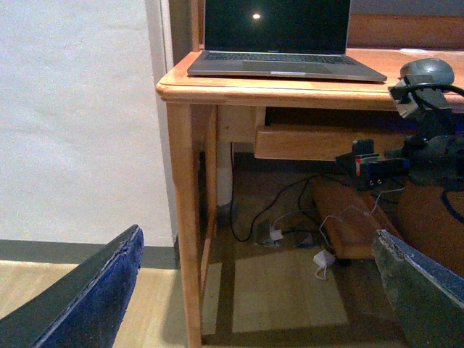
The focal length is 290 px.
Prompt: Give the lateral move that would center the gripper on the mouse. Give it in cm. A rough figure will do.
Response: right: 27 cm

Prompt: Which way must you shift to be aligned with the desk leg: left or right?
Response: left

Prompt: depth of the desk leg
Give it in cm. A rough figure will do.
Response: 46 cm

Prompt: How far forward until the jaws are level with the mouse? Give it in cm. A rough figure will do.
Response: 32 cm

